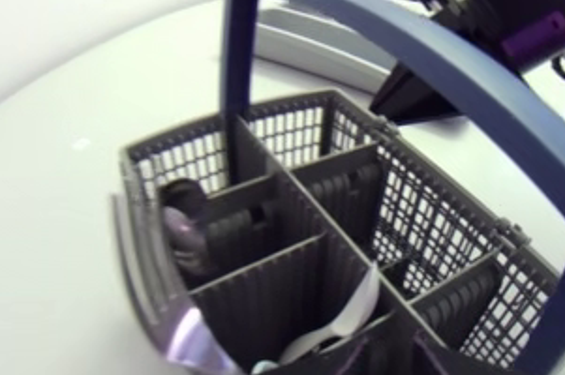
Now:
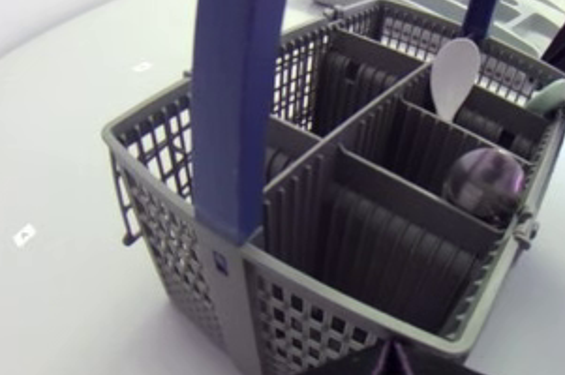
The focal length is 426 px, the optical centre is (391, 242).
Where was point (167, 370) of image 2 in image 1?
out of view
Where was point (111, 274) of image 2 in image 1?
[57, 361]
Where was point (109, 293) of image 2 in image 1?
out of view
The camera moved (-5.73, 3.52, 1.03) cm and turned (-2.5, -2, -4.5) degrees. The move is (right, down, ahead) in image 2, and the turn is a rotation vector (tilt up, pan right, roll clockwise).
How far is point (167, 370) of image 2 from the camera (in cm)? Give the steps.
Same point in image 1: out of view, so can't triangulate
Depth ≈ 19.4 cm
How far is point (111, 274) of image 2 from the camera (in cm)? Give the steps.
Same point in image 1: (57, 361)
Lens distortion: too large to triangulate
Depth ≈ 21.9 cm
